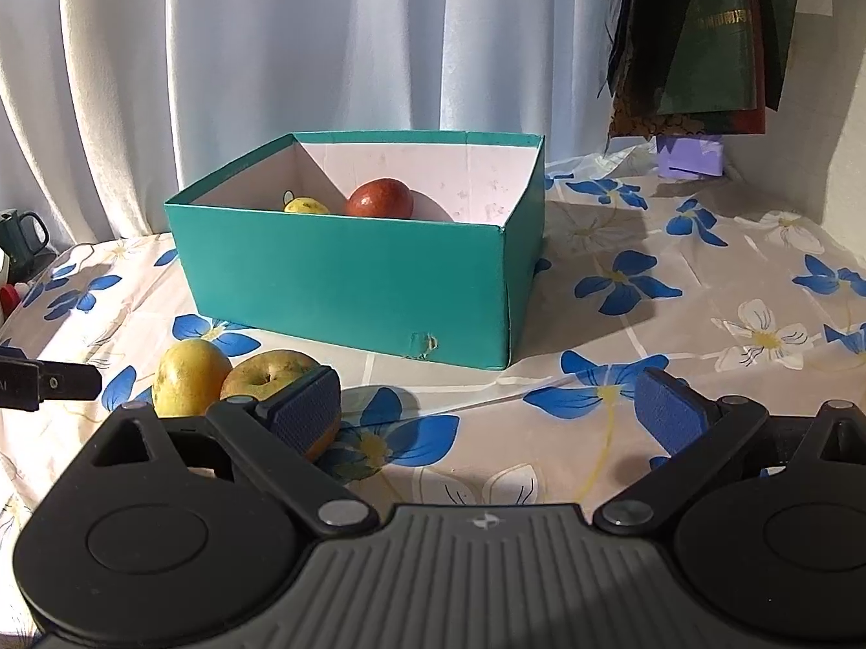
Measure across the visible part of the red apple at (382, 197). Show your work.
Actual size ~ 6.5 cm
Edges: (349, 196), (414, 199)
Size in pixels = sqrt((414 - 349)**2 + (199 - 196)**2) = 65 px
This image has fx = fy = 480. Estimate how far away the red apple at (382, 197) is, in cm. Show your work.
Distance = focal length * actual size / size in pixels = 480 * 6.5 / 65 = 48.0 cm
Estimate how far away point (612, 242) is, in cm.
48.1
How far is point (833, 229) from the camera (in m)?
0.470
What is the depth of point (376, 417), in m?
0.284
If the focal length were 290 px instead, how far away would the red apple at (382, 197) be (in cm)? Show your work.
Distance = focal length * actual size / size in pixels = 290 * 6.5 / 65 = 29.0 cm
